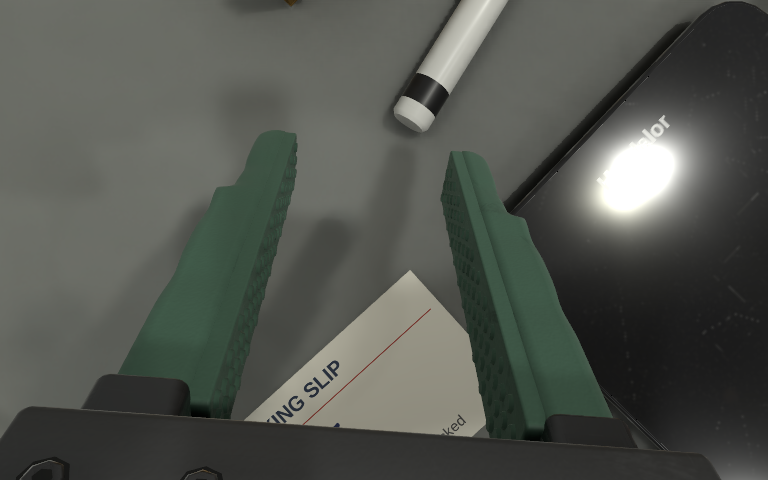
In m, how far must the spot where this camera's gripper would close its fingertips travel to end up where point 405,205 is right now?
0.088

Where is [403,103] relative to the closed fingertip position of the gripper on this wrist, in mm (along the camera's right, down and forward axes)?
(12, -37, 72)

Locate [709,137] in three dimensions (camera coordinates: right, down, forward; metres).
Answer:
(0.141, -0.044, 0.236)

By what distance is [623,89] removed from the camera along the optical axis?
0.255 m

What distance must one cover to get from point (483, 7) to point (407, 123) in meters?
0.059

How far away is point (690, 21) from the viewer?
0.837 feet

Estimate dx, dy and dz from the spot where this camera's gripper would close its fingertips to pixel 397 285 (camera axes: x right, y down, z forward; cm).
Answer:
(1.0, 4.3, 8.5)

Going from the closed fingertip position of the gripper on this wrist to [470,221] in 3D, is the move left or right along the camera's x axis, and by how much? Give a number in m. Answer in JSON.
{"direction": "right", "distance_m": 0.024}

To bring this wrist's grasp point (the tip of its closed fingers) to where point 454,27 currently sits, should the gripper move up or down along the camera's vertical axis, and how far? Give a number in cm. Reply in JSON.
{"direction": "up", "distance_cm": 7.0}

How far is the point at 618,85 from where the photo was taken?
0.255 metres

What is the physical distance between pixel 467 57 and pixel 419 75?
0.023 meters

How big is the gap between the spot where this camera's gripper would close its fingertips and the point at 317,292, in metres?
0.102

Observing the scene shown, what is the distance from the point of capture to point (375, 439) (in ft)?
0.204

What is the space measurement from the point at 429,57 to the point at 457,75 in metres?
0.015

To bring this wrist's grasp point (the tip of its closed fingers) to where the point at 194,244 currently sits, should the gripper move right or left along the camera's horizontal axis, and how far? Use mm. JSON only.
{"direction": "left", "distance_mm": 33}

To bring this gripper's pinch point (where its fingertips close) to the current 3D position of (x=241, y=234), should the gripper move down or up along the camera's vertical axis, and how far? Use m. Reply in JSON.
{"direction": "down", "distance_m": 0.021}

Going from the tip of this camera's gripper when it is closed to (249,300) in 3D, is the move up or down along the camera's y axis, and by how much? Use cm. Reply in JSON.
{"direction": "down", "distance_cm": 3.4}

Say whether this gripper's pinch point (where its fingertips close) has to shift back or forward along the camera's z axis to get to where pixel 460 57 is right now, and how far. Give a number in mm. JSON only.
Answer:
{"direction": "forward", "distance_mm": 71}

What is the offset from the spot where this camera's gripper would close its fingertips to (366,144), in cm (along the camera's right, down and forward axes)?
(-0.4, -2.2, 8.7)

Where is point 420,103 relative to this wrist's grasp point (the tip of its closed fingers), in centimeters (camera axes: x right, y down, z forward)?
(2.0, -3.7, 7.0)
